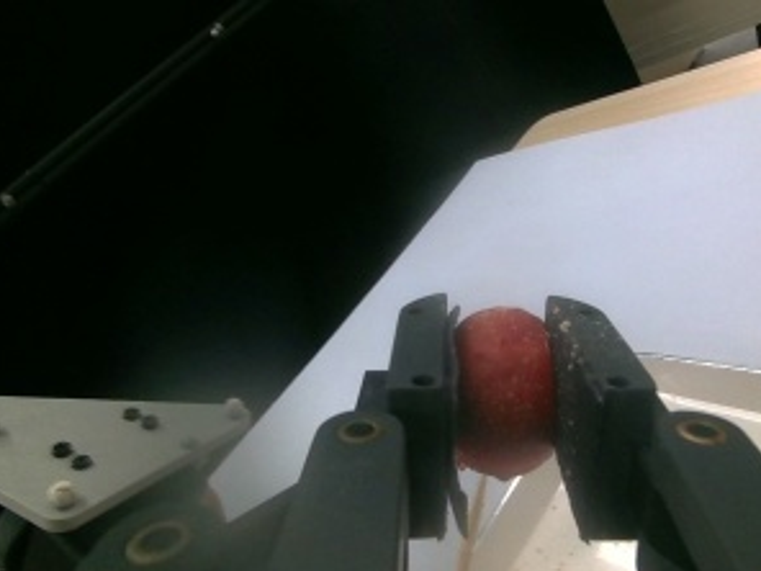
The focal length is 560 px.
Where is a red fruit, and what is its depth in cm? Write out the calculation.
Position in the image: (502, 340)
Endpoints: (503, 307), (507, 476)
Size in the image = √((507 − 503)² + (476 − 307)²) = 169 px
Real size ≈ 3.1 cm
Depth = focal length × real size ÷ size in the image = 560 × 3.1 ÷ 169 = 10.3 cm
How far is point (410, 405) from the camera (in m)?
0.076
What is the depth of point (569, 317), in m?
0.097
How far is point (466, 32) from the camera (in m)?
1.262
